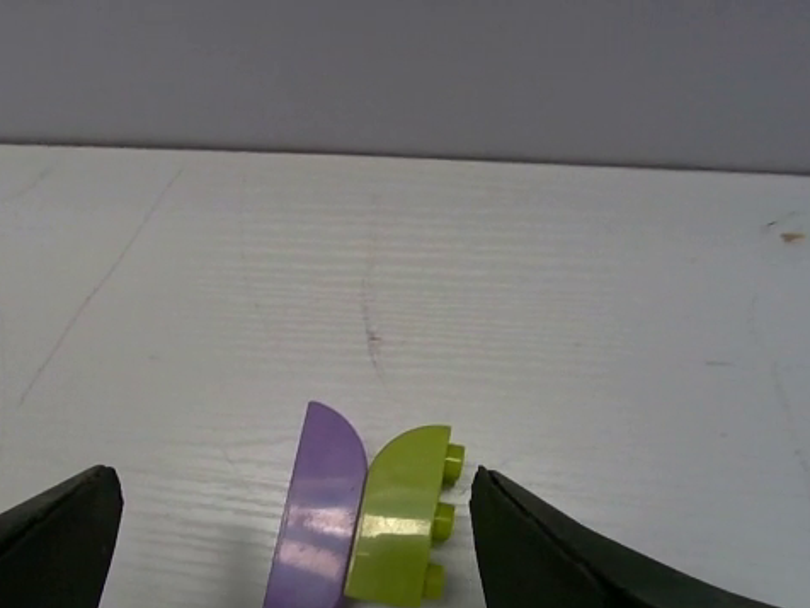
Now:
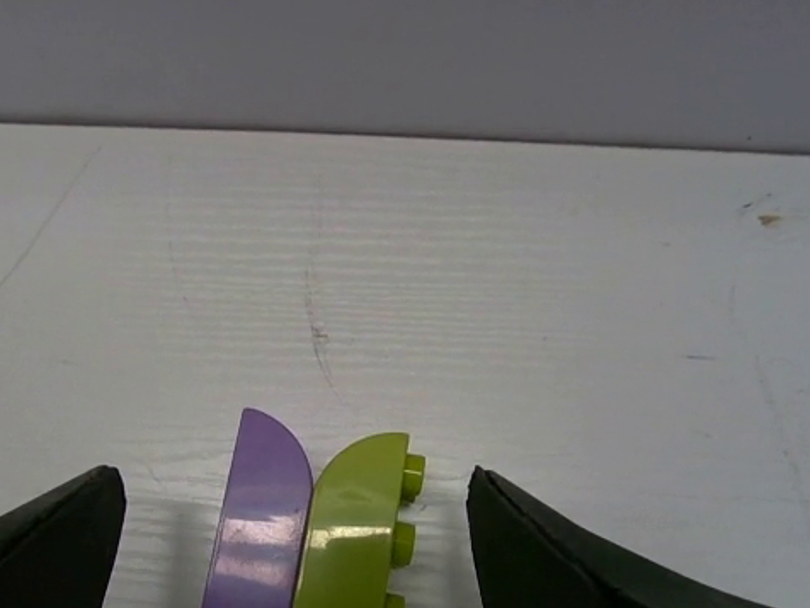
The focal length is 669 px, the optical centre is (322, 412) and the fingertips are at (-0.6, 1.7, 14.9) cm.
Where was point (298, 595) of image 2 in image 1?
[353, 561]
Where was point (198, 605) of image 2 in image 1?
[267, 569]
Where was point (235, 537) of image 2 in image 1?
[300, 511]
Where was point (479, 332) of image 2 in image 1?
[517, 338]
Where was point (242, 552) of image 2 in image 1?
[305, 524]
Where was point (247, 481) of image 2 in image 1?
[311, 463]
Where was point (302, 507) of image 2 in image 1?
[357, 487]
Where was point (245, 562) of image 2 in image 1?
[308, 533]
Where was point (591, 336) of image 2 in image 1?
[620, 343]
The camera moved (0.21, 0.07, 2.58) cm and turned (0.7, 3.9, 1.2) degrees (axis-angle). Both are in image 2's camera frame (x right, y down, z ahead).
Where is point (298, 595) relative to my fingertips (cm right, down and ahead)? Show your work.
Match in image 1: (353, 561)
Lens distortion: small
Without the rotation = (353, 561) rotated by (-0.7, -3.9, -1.2) degrees = (311, 569)
Disparity in y = 569 − 595 = -26 px
Pixels from centre = 569 − 412 = 157 px
Depth = (focal length × move down − pixels from centre × move ahead) / disparity = (669 × 0.07 − 157 × 2.58) / (-26) = (46.83 − 405.06) / (-26) = -358.23 / (-26) = 13.8 cm
Right of the camera = (x − centre x) × depth / focal length = (298 − 322) × 13.8 / 669 = -0.5 cm
Down from the camera = (y − centre y) × depth / focal length = (595 − 412) × 13.8 / 669 = 3.8 cm
From the fingertips = (right, down, depth) − fingertips = (-0.5, 3.8, 13.8) − (-0.6, 1.7, 14.9) = (0.1, 2.1, -1.1) cm
Between the fingers? yes
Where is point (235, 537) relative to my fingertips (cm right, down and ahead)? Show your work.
Match in image 1: (300, 511)
Lens distortion: small
Without the rotation = (300, 511) rotated by (-0.7, -3.9, -1.2) degrees = (256, 521)
Disparity in x = 256 − 235 = 21 px
Pixels from centre = 256 − 322 = -66 px
Depth = (focal length × move right − pixels from centre × move ahead) / disparity = (669 × 0.21 − (-66) × 2.58) / 21 = (140.49 − (-170.28)) / 21 = 310.77 / 21 = 14.8 cm
Right of the camera = (x − centre x) × depth / focal length = (235 − 322) × 14.8 / 669 = -1.9 cm
Down from the camera = (y − centre y) × depth / focal length = (537 − 412) × 14.8 / 669 = 2.8 cm
From the fingertips = (right, down, depth) − fingertips = (-1.9, 2.8, 14.8) − (-0.6, 1.7, 14.9) = (-1.3, 1.1, -0.1) cm
Between the fingers? yes
